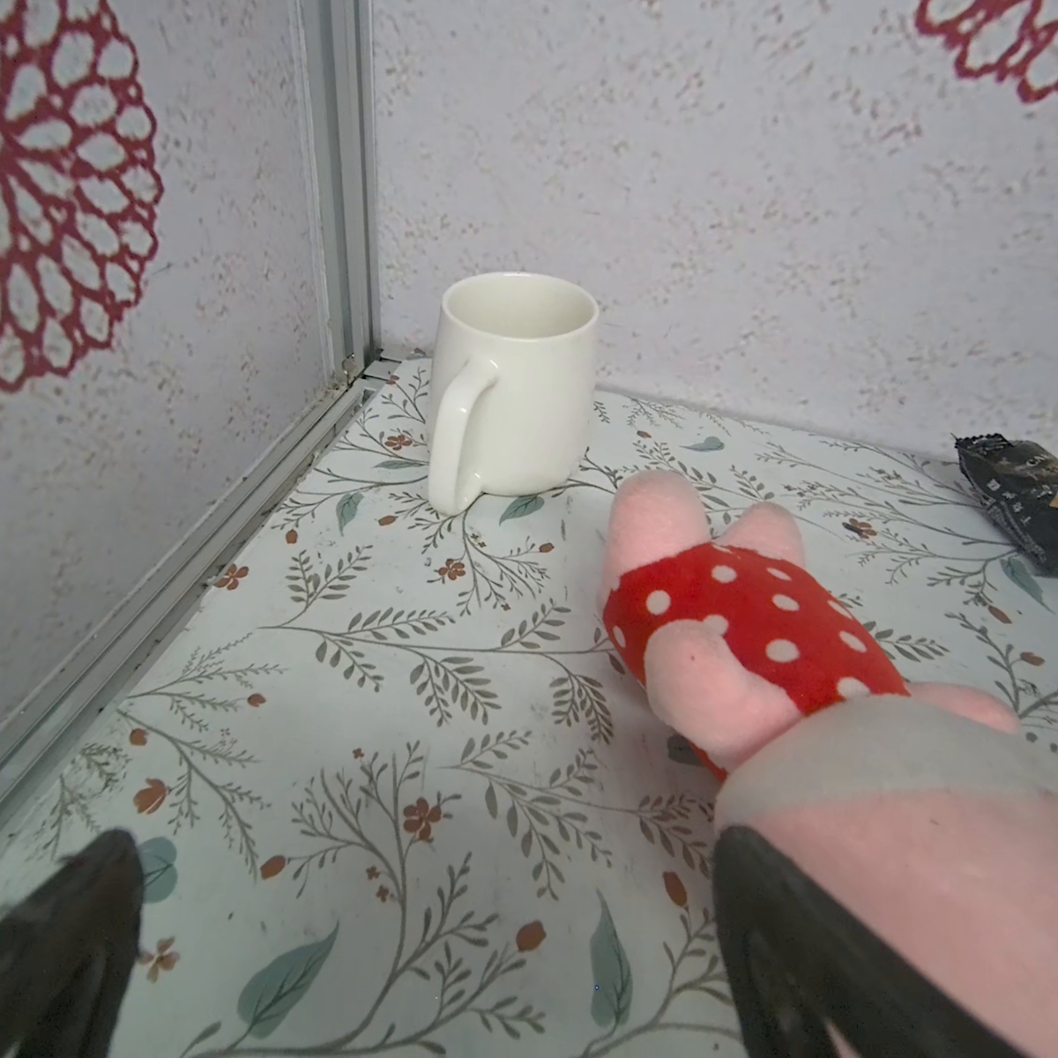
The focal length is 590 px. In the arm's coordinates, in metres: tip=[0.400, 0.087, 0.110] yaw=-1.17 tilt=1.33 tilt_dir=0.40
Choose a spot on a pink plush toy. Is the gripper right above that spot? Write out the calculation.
Pink plush toy: at (756, 631)
Going straight down, the gripper lands at: (448, 1026)
Error right in the image ≈ 0.095 m
Error up in the image ≈ 0.077 m
Image right, in the arm's axes = (cos(yaw), sin(yaw)) = (cos(-1.17), sin(-1.17)) = (0.390, -0.921)
Image up, in the arm's axes = (-sin(yaw), cos(yaw)) = (0.921, 0.390)
Move = error right × image right + error up × image up = 0.095 × (0.390, -0.921) + 0.077 × (0.921, 0.390) = (0.108, -0.057) m
New position = tip + move = (0.400, 0.087) + (0.108, -0.057) = (0.508, 0.030) m
Length of the move = √(0.108² + (-0.057)²) = 0.122 m
Lined up (within 0.02 m)? 0.122 ≥ 0.02, so no
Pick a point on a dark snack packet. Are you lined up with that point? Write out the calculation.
Dark snack packet: at (1039, 503)
Going straight down, the gripper lands at: (448, 1026)
Error right in the image ≈ 0.293 m
Error up in the image ≈ 0.186 m
Image right, in the arm's axes = (cos(yaw), sin(yaw)) = (cos(-1.17), sin(-1.17)) = (0.390, -0.921)
Image up, in the arm's axes = (-sin(yaw), cos(yaw)) = (0.921, 0.390)
Move = error right × image right + error up × image up = 0.293 × (0.390, -0.921) + 0.186 × (0.921, 0.390) = (0.286, -0.197) m
New position = tip + move = (0.400, 0.087) + (0.286, -0.197) = (0.686, -0.110) m
Length of the move = √(0.286² + (-0.197)²) = 0.347 m
Lined up (within 0.02 m)? 0.347 ≥ 0.02, so no
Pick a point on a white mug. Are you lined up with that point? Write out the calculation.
White mug: at (514, 383)
Going straight down, the gripper lands at: (448, 1026)
Error right in the image ≈ 0.032 m
Error up in the image ≈ 0.212 m
Image right, in the arm's axes = (cos(yaw), sin(yaw)) = (cos(-1.17), sin(-1.17)) = (0.390, -0.921)
Image up, in the arm's axes = (-sin(yaw), cos(yaw)) = (0.921, 0.390)
Move = error right × image right + error up × image up = 0.032 × (0.390, -0.921) + 0.212 × (0.921, 0.390) = (0.208, 0.053) m
New position = tip + move = (0.400, 0.087) + (0.208, 0.053) = (0.608, 0.140) m
Length of the move = √(0.208² + 0.053²) = 0.215 m
Lined up (within 0.02 m)? 0.215 ≥ 0.02, so no
